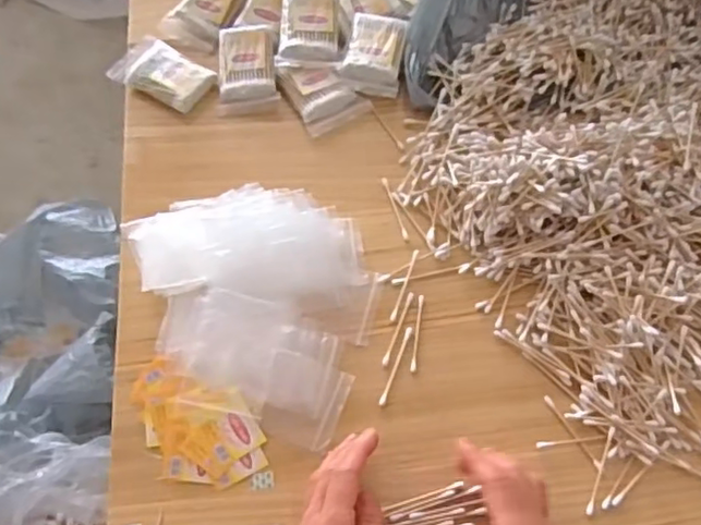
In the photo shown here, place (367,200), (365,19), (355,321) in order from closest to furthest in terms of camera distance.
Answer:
(355,321), (367,200), (365,19)

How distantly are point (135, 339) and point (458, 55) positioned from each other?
39.7 cm

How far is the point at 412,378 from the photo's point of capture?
517 mm

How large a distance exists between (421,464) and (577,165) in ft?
0.896

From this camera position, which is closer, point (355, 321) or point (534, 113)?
point (355, 321)

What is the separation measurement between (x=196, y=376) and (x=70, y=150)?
106.6 cm

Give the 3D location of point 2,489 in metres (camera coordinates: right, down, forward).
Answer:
(-0.378, 0.250, 0.725)

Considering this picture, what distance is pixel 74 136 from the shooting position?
1.460 m

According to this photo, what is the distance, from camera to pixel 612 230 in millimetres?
546

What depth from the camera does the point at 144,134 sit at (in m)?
0.648

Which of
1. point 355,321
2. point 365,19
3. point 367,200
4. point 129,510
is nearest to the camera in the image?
point 129,510

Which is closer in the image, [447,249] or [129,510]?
[129,510]

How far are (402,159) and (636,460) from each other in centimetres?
32.8

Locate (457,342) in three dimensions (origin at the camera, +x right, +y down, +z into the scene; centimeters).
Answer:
(8.7, 6.6, 53.1)

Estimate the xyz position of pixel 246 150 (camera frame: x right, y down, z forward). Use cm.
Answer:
(-9.7, -10.4, 65.4)

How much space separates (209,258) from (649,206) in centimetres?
35.9

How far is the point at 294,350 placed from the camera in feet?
1.716

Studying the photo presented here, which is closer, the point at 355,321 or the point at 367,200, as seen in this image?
the point at 355,321

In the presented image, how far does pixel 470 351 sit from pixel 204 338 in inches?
8.28

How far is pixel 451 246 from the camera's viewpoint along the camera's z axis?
0.574m

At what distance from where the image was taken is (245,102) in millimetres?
660

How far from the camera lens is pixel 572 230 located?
54.9cm

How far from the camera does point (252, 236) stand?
54.7 centimetres
